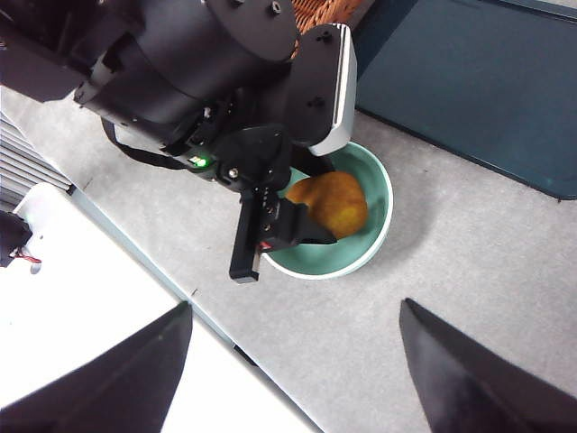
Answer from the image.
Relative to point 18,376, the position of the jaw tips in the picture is higher.
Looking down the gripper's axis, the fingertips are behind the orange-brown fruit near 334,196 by 18.3 cm.
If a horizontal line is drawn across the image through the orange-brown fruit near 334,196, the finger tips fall below it.
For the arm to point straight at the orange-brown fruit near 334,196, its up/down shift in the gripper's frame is 2.4 cm down.
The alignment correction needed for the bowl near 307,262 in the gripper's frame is 1.0 cm right and 9.1 cm down.
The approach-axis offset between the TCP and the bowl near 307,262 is 20.5 cm.
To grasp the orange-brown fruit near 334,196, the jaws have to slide right.
